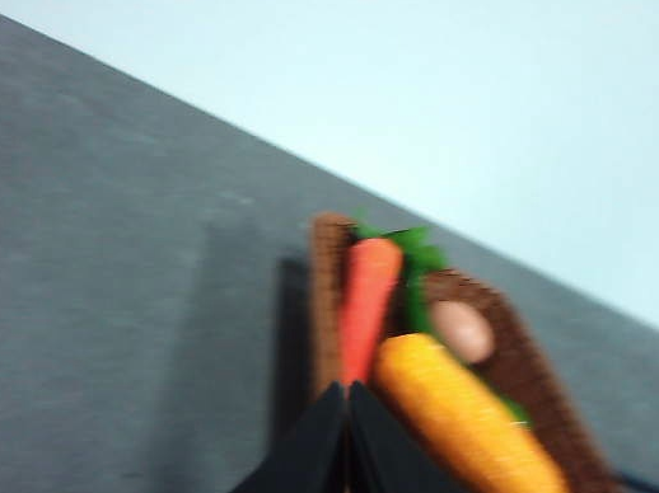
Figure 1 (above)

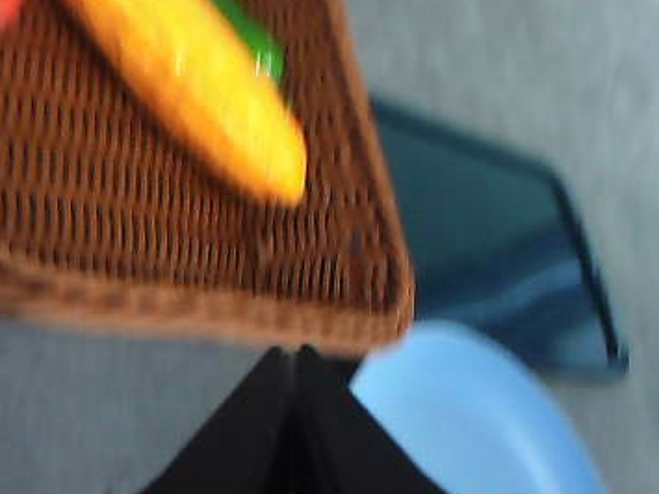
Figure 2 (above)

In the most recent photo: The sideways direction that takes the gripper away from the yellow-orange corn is right.
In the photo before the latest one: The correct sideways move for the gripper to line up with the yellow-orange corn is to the right.
